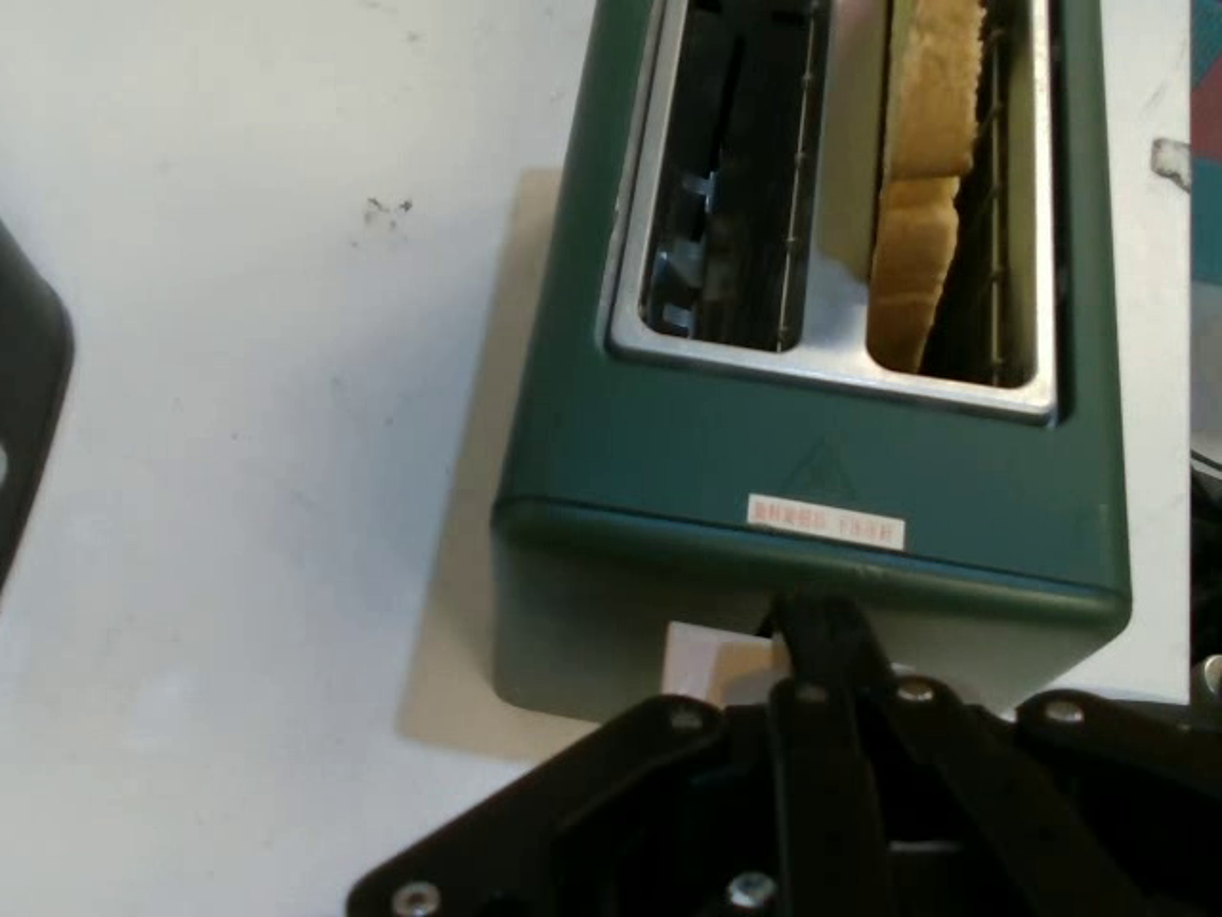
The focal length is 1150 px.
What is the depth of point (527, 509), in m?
0.221
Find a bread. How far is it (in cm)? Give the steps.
Position in the image: (936, 33)
Edges: (882, 181), (956, 187)
Span in pixels = √((956 - 882)² + (187 - 181)²) = 74 px
Real span ≈ 1.4 cm
Distance from the camera = focal length · real span / span in pixels = 1150 · 1.4 / 74 = 21.8 cm
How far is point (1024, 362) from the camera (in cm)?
24.4
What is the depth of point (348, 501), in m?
0.386
